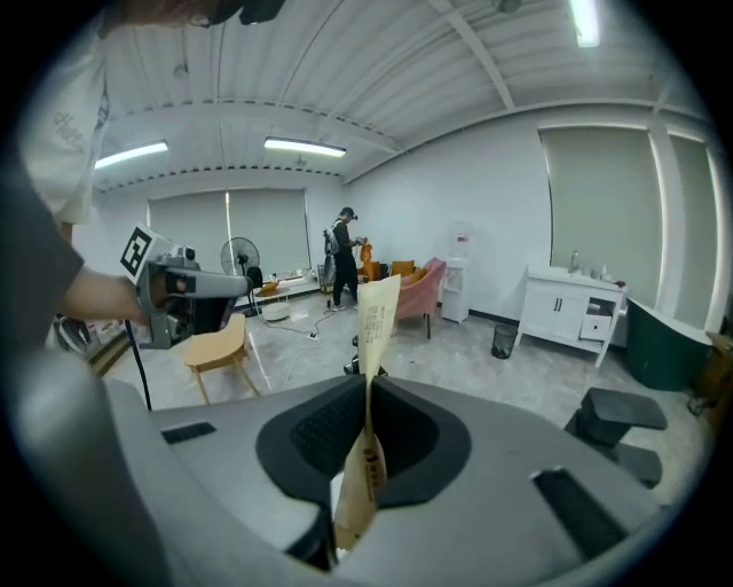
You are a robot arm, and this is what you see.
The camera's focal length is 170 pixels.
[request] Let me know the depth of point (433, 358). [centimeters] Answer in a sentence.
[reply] The camera is separated from point (433, 358) by 157.6 cm.
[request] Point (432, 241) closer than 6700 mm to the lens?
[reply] Yes
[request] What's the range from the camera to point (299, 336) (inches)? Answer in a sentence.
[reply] Point (299, 336) has a depth from the camera of 84.5 in.
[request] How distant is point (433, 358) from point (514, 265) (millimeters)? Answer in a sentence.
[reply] A string stretched from point (514, 265) to point (433, 358) would measure 1602 mm.
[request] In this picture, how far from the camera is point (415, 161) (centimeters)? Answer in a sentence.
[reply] Looking through the camera, point (415, 161) is about 257.5 cm away.
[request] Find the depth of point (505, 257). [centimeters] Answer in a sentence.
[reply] Point (505, 257) lies at roughly 187.3 cm from the camera.
